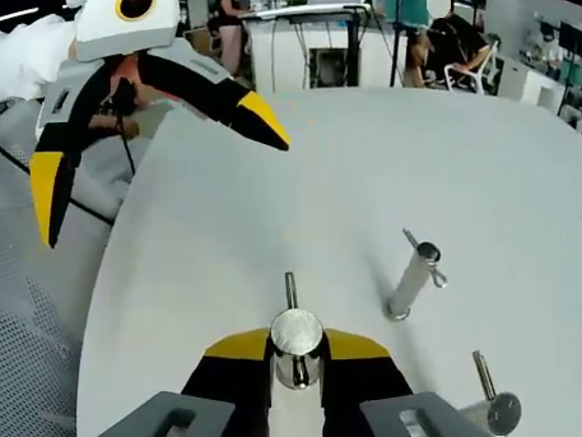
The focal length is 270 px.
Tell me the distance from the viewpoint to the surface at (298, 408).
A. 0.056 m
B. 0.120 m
B

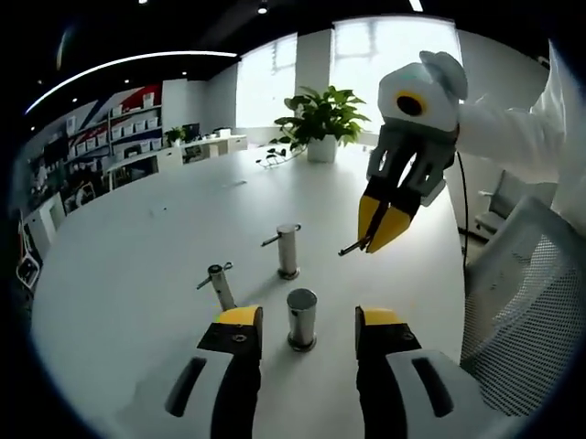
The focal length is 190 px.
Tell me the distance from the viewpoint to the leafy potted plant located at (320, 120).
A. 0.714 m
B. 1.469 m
A

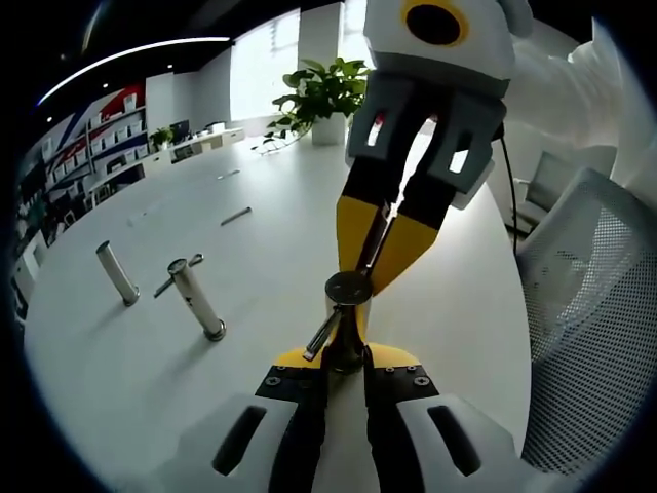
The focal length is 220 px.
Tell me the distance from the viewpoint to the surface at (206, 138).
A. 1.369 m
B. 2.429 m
B

